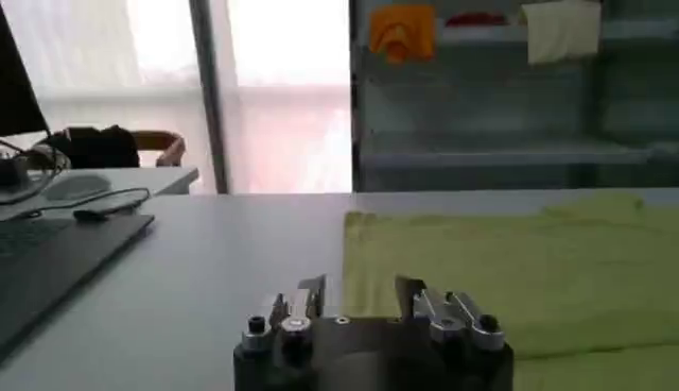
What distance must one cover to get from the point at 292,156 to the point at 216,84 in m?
0.491

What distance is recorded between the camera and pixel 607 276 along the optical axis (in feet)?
1.081

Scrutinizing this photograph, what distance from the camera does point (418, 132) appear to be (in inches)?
56.04

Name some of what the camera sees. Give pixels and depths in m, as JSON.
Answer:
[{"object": "shirt", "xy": [509, 271], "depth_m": 0.346}]

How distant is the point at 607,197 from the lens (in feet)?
1.734

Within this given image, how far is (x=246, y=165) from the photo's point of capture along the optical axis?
178.5 centimetres

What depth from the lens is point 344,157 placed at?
1.710m

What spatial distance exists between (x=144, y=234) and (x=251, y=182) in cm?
137.7

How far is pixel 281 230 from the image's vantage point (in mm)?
459

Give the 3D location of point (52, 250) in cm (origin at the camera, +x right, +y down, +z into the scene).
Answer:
(-32.5, 5.7, 39.1)

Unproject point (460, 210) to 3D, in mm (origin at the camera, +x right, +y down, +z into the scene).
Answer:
(171, 16, 498)

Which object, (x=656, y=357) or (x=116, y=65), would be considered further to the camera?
(x=116, y=65)

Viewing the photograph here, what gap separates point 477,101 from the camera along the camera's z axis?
1.400m

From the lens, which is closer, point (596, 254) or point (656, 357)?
point (656, 357)

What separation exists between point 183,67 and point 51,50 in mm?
639

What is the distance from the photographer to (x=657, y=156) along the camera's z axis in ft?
3.561

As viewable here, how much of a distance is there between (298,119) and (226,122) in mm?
364
